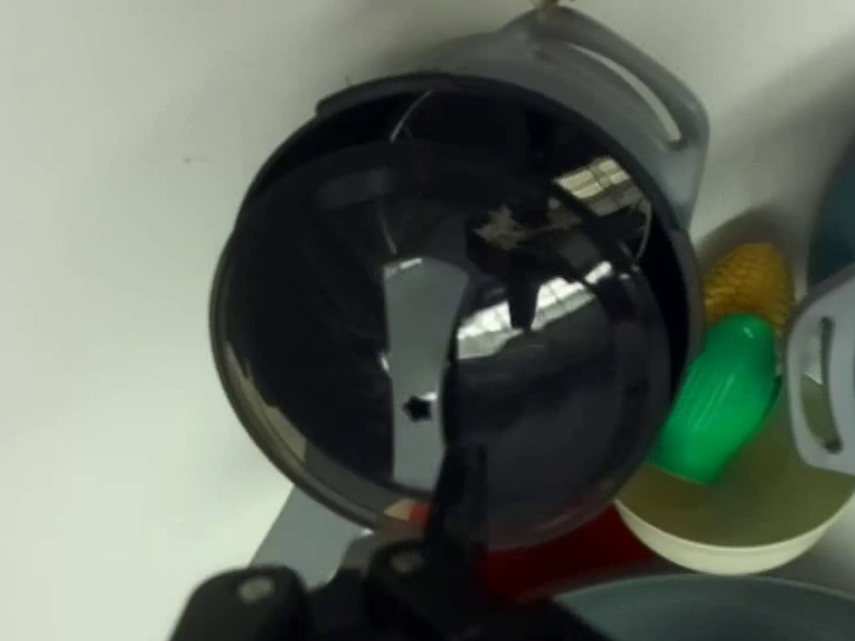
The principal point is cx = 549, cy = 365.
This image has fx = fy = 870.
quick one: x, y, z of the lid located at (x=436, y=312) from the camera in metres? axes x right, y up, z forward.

(-0.024, 0.011, 0.187)

